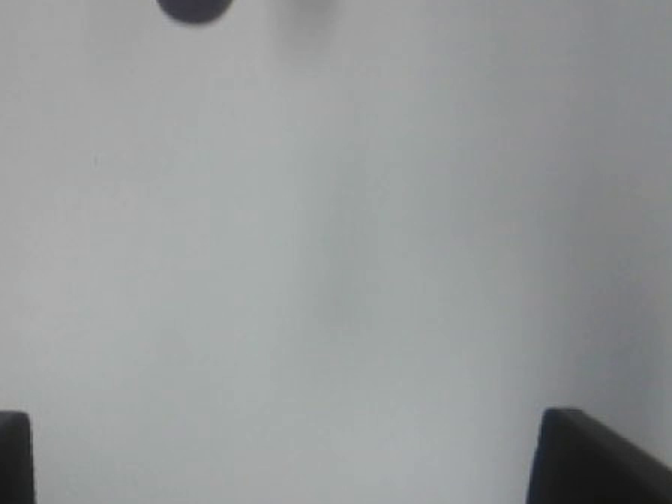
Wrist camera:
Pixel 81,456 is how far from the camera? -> about 340mm
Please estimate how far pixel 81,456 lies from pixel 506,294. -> about 213mm
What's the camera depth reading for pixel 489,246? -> about 361mm
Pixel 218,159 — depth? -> about 347mm
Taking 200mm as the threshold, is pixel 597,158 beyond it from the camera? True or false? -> true
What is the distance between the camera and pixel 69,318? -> about 339mm
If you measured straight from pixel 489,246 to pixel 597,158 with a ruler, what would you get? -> about 66mm
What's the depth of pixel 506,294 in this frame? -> about 362mm
